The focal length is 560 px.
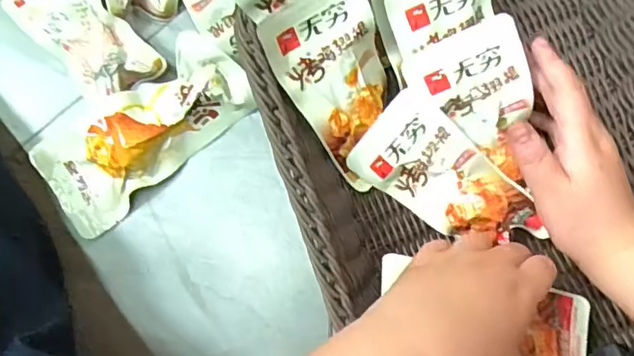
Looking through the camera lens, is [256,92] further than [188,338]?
No

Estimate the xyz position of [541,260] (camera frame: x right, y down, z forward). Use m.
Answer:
(0.137, 0.050, 0.341)

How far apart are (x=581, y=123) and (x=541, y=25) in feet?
0.44

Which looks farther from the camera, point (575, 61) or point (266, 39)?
point (575, 61)

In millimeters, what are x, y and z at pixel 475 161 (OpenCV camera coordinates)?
(111, -11, 389)

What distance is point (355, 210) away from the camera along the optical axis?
416mm

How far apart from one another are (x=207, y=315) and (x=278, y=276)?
62 mm

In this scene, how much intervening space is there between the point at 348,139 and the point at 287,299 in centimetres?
13.1

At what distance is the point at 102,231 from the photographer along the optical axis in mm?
435

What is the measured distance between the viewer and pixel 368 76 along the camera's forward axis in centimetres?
39.8

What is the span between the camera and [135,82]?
447 mm

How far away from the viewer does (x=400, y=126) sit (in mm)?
390

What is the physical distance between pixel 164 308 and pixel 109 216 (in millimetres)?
84

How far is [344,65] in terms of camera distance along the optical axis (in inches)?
15.00

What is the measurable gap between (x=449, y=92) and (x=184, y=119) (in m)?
0.20

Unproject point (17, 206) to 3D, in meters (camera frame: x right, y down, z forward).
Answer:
(-0.217, 0.021, 0.403)

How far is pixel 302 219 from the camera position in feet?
1.18

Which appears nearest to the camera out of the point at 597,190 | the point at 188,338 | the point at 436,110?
the point at 597,190

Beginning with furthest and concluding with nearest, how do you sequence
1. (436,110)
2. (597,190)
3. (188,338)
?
1. (188,338)
2. (436,110)
3. (597,190)

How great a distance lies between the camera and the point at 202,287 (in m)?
0.43

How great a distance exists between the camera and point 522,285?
318mm

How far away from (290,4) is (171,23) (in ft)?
0.46
